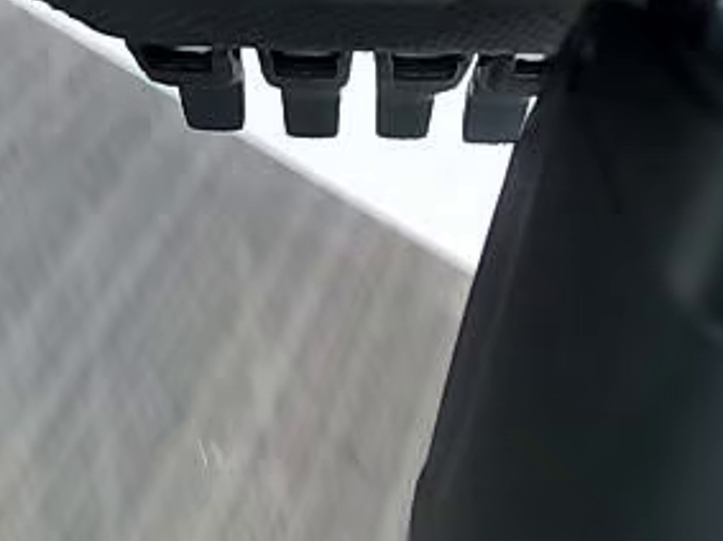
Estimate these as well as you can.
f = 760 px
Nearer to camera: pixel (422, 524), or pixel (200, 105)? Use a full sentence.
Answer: In the depth comparison of pixel (422, 524) and pixel (200, 105), the closer one is pixel (422, 524).
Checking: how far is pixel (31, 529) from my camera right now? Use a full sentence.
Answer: Pixel (31, 529) sits 0.600 m from the camera.
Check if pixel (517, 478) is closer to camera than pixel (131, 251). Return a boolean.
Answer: True
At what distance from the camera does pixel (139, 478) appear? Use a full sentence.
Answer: From the viewpoint of this photo, pixel (139, 478) is 0.643 m away.
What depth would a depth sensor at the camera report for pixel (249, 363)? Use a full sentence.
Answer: Measured from the camera, pixel (249, 363) is 0.722 m away.
